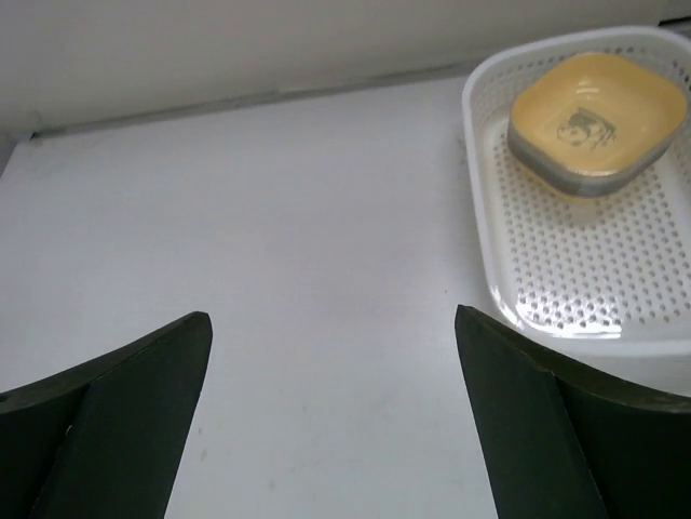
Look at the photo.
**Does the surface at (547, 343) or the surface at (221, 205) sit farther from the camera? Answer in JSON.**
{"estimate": "surface at (221, 205)"}

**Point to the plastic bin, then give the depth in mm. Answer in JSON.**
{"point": [605, 260], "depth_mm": 443}

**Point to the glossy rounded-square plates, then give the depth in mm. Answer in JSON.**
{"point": [598, 114], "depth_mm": 457}

